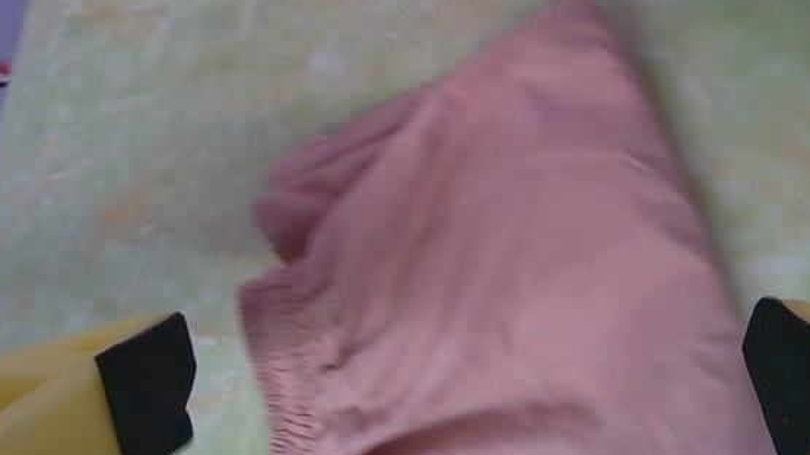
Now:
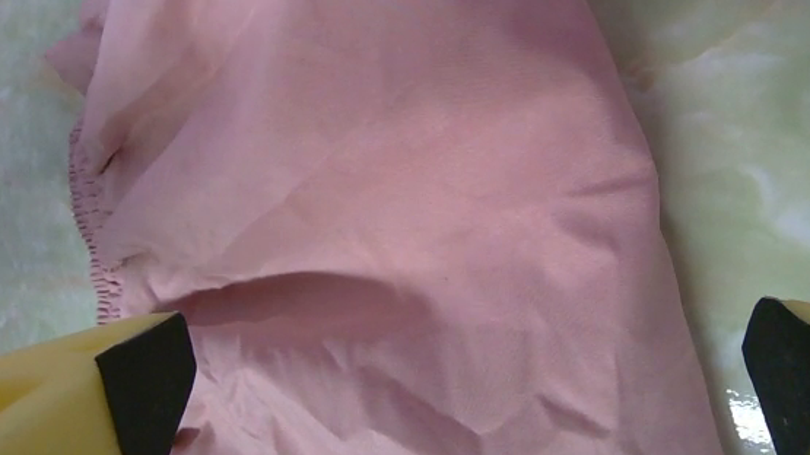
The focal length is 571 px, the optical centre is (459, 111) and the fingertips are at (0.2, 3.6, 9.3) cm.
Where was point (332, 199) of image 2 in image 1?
[515, 341]
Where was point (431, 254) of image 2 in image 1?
[589, 382]
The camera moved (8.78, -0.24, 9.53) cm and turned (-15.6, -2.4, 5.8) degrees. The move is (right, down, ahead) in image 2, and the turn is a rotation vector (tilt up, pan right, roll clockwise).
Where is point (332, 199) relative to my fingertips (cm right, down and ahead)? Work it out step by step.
Same point in image 1: (515, 341)
Lens distortion: small
Without the rotation = (515, 341) rotated by (15.6, 2.4, -5.8) degrees = (549, 168)
Shift in x = 549 - 332 = 217 px
Pixels from centre = 549 - 459 = 90 px
Depth = (focal length * move right - pixels from centre * move ahead) / shift = (571 * 8.78 - 90 * 9.53) / 217 = (5013.38 - 857.7) / 217 = 4155.68 / 217 = 19.2 cm
Right of the camera = (x - centre x) * depth / focal length = (332 - 459) * 19.2 / 571 = -4.3 cm
Down from the camera = (y - centre y) * depth / focal length = (199 - 111) * 19.2 / 571 = 3.0 cm
From the fingertips = (right, down, depth) - fingertips = (-4.3, 3.0, 19.2) - (0.2, 3.6, 9.3) = (-4.5, -0.6, 9.9) cm
Between the fingers? no
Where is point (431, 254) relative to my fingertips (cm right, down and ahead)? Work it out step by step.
Same point in image 1: (589, 382)
Lens distortion: small
Without the rotation = (589, 382) rotated by (15.6, 2.4, -5.8) degrees = (620, 197)
Shift in x = 620 - 431 = 189 px
Pixels from centre = 620 - 459 = 161 px
Depth = (focal length * move right - pixels from centre * move ahead) / shift = (571 * 8.78 - 161 * 9.53) / 189 = (5013.38 - 1534.33) / 189 = 3479.05 / 189 = 18.4 cm
Right of the camera = (x - centre x) * depth / focal length = (431 - 459) * 18.4 / 571 = -0.9 cm
Down from the camera = (y - centre y) * depth / focal length = (254 - 111) * 18.4 / 571 = 4.6 cm
From the fingertips = (right, down, depth) - fingertips = (-0.9, 4.6, 18.4) - (0.2, 3.6, 9.3) = (-1.1, 1.0, 9.1) cm
Between the fingers? no
